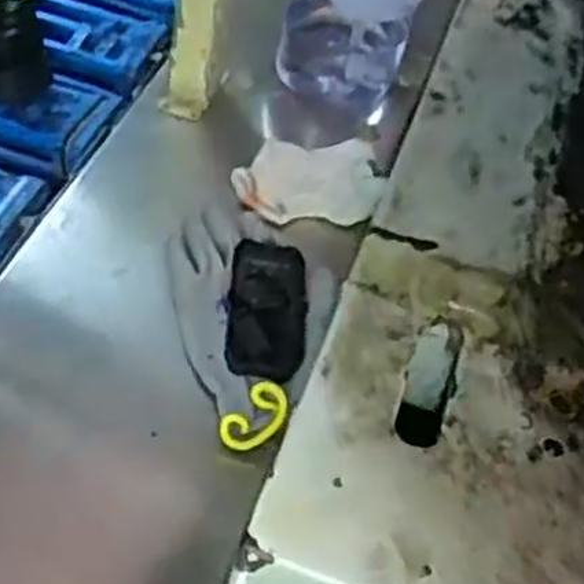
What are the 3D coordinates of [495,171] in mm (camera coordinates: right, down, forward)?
(115, -68, 552)

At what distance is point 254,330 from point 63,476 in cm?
15.9

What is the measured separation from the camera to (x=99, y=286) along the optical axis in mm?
627

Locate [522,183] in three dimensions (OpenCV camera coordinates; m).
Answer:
(0.129, -0.060, 0.547)

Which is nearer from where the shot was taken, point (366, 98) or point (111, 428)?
point (111, 428)

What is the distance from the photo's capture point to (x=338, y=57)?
0.892 m

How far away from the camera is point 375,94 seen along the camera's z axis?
90.5 cm

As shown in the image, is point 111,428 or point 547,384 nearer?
point 547,384

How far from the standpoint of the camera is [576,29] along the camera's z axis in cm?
69.6

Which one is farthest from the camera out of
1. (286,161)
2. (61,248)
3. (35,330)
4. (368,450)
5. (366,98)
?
(366,98)

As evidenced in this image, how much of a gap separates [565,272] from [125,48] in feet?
1.857

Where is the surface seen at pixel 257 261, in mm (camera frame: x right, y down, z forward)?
(-26, -21, 643)

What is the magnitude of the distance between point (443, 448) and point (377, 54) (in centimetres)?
56.8

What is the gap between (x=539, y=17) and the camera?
707mm

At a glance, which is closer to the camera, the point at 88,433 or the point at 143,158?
the point at 88,433

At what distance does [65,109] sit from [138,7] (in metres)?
0.202

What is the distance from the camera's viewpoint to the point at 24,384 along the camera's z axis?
0.559m

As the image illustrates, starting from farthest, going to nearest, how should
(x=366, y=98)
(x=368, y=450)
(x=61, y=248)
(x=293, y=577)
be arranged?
(x=366, y=98)
(x=61, y=248)
(x=368, y=450)
(x=293, y=577)

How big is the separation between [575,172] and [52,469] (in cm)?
36.2

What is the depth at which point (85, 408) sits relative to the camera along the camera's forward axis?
55.8 centimetres

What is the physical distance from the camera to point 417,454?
388 mm

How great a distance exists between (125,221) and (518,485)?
1.306 ft

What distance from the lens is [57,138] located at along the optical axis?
0.786 meters
